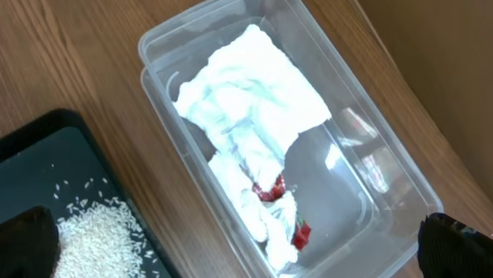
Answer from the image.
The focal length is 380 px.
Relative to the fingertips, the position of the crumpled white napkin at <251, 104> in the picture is higher.
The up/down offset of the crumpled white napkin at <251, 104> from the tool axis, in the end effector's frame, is 0.135 m down.
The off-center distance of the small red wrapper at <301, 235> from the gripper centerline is 0.067 m to the right.
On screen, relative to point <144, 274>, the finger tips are higher.
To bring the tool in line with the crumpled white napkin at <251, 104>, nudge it right.
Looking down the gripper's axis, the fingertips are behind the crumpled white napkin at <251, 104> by 0.323 m.
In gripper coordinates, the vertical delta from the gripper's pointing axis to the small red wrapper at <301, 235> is 0.256 m down.
